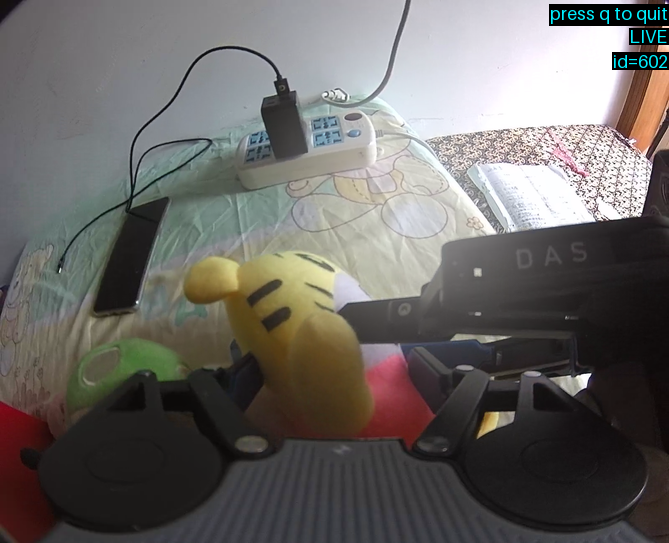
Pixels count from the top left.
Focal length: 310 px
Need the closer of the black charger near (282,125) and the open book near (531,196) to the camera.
the black charger
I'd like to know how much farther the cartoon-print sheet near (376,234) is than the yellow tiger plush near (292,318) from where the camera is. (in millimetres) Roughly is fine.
~160 mm
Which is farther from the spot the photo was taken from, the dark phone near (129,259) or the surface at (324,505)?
the dark phone near (129,259)
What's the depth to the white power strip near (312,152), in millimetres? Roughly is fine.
~322 mm
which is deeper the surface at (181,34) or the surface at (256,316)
the surface at (181,34)
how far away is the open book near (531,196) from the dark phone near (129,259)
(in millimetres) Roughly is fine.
~600 mm
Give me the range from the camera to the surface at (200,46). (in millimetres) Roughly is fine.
~320 mm
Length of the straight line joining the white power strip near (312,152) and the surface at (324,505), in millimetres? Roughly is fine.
~332 mm
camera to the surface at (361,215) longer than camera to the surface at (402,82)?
no
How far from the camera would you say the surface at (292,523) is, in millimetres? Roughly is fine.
~39 mm
